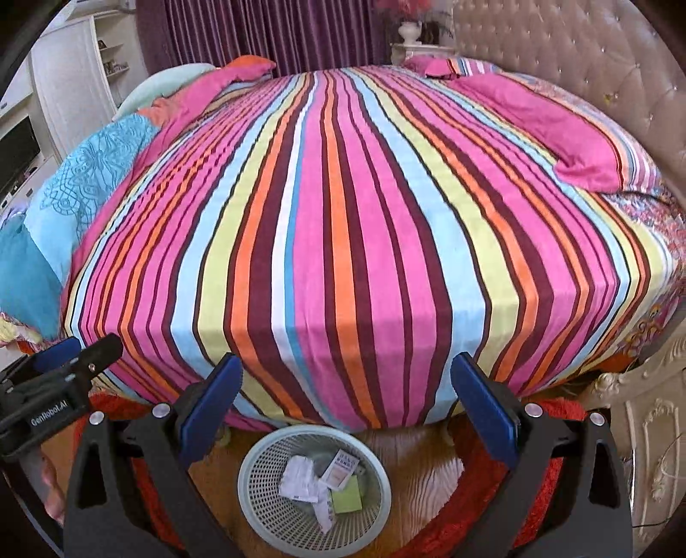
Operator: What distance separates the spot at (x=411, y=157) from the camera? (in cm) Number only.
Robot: 33.9
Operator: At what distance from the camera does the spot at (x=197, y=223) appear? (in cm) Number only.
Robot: 29.7
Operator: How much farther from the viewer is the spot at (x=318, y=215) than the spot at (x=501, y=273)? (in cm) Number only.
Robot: 6.1
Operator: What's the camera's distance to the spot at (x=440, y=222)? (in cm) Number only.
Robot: 25.0
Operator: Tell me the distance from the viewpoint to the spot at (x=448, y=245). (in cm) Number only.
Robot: 23.4
